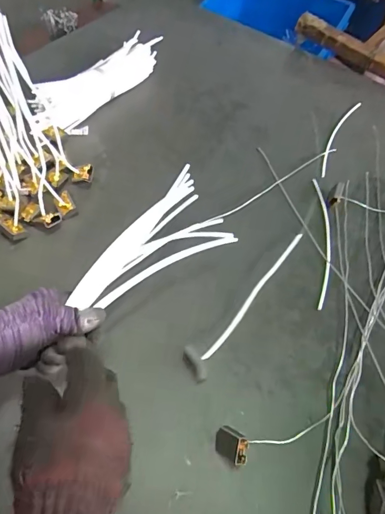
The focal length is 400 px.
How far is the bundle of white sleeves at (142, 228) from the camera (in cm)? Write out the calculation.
Edge pixels: (81, 309), (220, 218)
Real span: about 18.9 cm
Span in pixels = sqrt((220 - 81)^2 + (309 - 218)^2) = 166 px
Distance = focal length * real span / span in pixels = 400 * 18.9 / 166 = 45.5 cm
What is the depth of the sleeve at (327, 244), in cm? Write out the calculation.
Edge pixels: (315, 178), (320, 310)
Real span: about 20.3 cm
Span in pixels = sqrt((320 - 315)^2 + (310 - 178)^2) = 132 px
Distance = focal length * real span / span in pixels = 400 * 20.3 / 132 = 61.5 cm
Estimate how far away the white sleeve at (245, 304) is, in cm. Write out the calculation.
Edge pixels: (301, 233), (205, 360)
Real span: about 21.2 cm
Span in pixels = sqrt((301 - 205)^2 + (360 - 233)^2) = 159 px
Distance = focal length * real span / span in pixels = 400 * 21.2 / 159 = 53.3 cm
